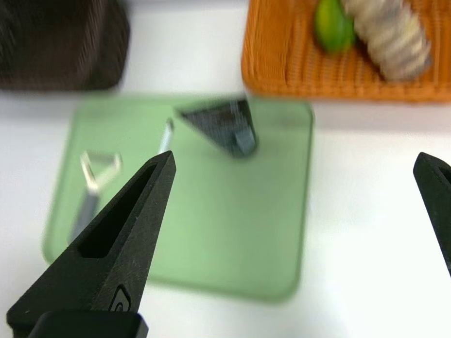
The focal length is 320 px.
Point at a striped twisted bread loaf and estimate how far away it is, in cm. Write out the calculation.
Position in the image: (387, 25)
Edge pixels: (367, 44), (418, 19)
Apparent size = √((418 − 367)² + (44 − 19)²) = 57 px
Actual size ≈ 6.1 cm
Depth = focal length × actual size ÷ apparent size = 320 × 6.1 ÷ 57 = 34.2 cm
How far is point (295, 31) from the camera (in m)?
0.45
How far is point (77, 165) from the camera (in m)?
0.49
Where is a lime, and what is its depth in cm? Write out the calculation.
Position in the image: (335, 35)
Edge pixels: (314, 26), (353, 26)
Apparent size = 353 − 314 = 39 px
Actual size ≈ 4.7 cm
Depth = focal length × actual size ÷ apparent size = 320 × 4.7 ÷ 39 = 38.6 cm
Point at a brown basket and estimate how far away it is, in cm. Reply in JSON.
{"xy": [67, 56], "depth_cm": 54.4}
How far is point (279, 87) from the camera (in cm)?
34.8
